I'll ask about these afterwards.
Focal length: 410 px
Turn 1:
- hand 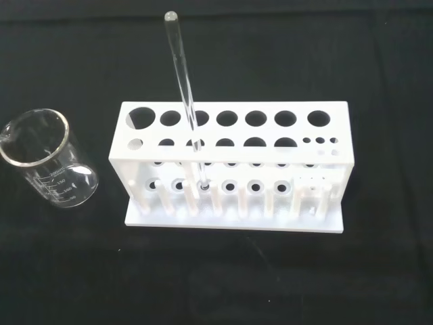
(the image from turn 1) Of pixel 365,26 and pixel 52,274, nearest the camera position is pixel 52,274.
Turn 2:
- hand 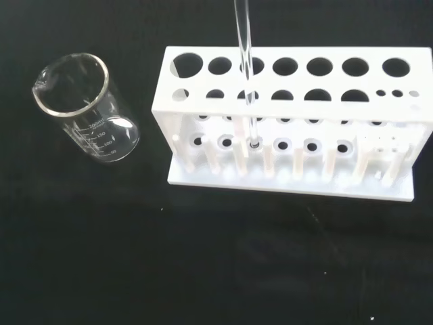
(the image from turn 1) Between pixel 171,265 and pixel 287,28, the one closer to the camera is pixel 171,265.
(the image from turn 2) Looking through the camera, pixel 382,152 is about 376 mm away.
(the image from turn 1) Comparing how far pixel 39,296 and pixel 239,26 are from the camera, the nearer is pixel 39,296.
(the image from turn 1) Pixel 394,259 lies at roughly 407 mm from the camera.
